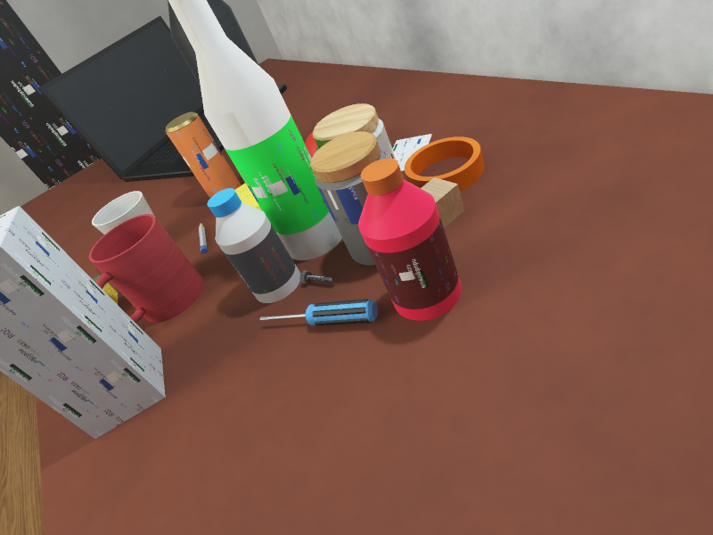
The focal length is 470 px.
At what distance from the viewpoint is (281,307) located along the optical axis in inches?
19.80

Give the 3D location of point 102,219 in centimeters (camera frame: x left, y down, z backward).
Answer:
(37.0, -6.9, -68.7)

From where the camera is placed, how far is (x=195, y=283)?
22.61 inches

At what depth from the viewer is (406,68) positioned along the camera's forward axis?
0.965 m

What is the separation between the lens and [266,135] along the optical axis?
453 mm

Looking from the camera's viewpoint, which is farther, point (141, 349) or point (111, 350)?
point (141, 349)

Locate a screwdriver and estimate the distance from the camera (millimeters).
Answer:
[336, 313], 435 millimeters

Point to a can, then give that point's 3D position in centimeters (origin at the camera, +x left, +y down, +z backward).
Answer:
(201, 153), at (22.8, -16.7, -69.4)

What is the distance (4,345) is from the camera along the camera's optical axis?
0.378 m

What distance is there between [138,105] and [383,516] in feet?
3.346

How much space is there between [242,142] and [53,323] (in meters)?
0.226

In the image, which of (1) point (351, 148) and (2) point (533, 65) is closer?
(1) point (351, 148)

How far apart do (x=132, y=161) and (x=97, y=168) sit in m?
0.211

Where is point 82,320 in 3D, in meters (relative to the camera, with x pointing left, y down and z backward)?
(0.229, 0.044, -0.394)

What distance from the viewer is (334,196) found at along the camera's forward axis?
1.439ft

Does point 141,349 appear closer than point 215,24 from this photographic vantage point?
No

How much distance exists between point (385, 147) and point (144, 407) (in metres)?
0.360

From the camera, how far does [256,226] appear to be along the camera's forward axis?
0.465m

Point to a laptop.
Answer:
(133, 102)

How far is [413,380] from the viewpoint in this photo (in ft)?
1.228

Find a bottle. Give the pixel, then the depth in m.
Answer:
[253, 247], 0.468 m
